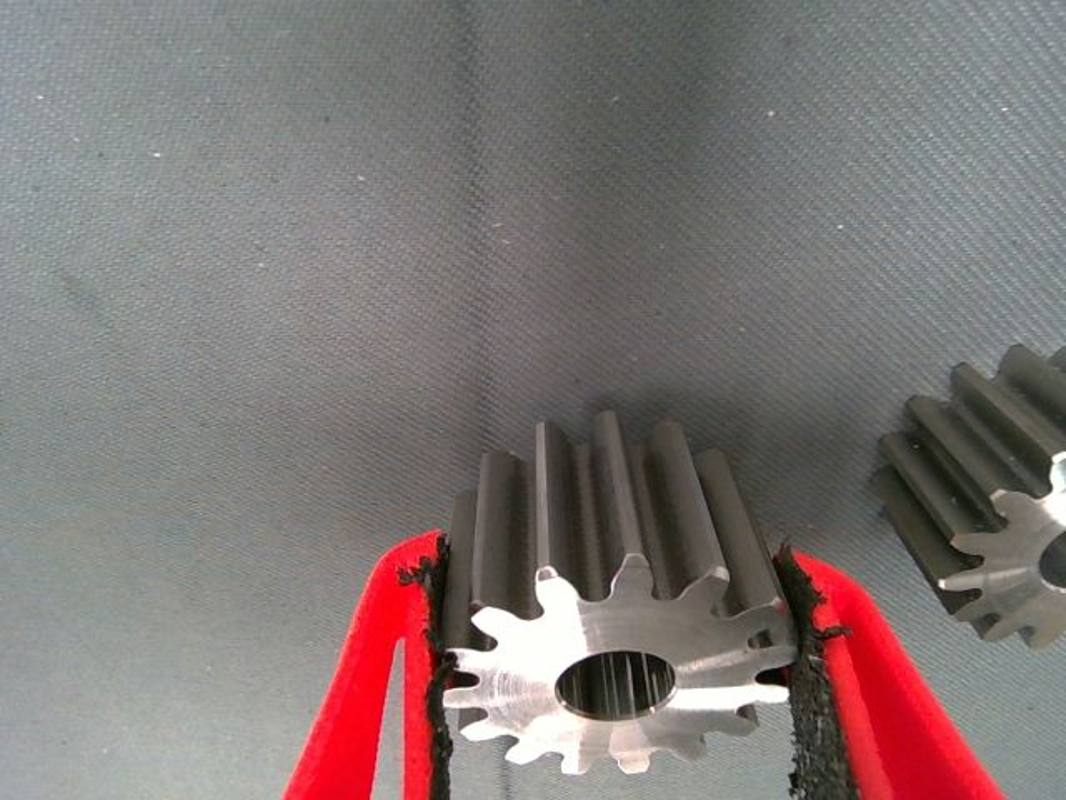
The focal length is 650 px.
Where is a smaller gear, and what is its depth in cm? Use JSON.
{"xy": [971, 484], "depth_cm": 9.4}
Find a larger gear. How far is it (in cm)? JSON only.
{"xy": [612, 567], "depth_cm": 7.6}
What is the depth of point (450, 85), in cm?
8.3
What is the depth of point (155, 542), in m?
0.126
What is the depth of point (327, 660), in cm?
14.6
